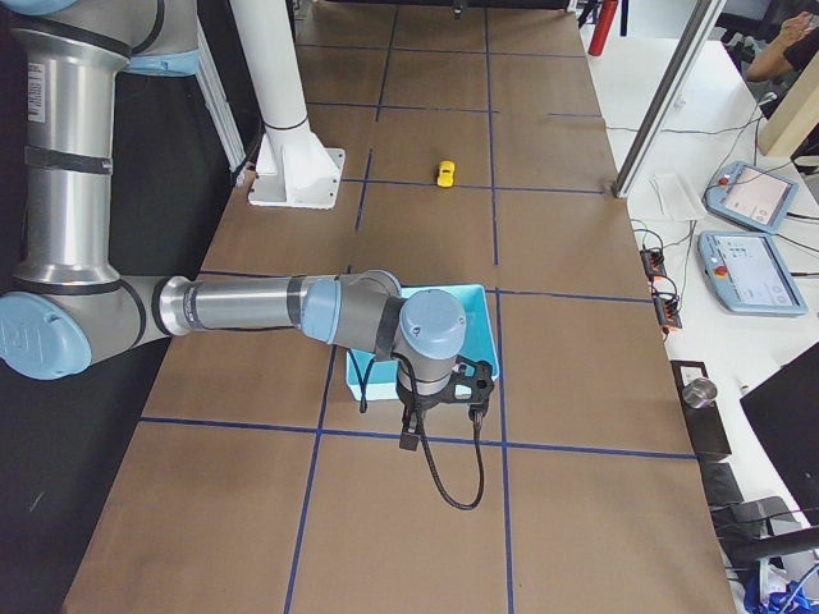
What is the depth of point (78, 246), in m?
0.587
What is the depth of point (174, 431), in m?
1.024
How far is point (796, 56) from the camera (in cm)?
189.8
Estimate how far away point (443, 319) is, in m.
0.523
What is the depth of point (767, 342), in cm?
126.9
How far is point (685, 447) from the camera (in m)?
1.003
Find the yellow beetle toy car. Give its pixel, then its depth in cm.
(447, 168), 146.4 cm
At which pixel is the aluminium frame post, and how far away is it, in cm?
(703, 19), 101.6 cm
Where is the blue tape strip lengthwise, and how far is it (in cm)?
(490, 109), 170.8 cm
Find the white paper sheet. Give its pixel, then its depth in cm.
(677, 202), 156.3 cm
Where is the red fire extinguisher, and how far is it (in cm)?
(604, 22), 201.1 cm
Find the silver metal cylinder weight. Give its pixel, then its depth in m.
(699, 393), 1.086 m
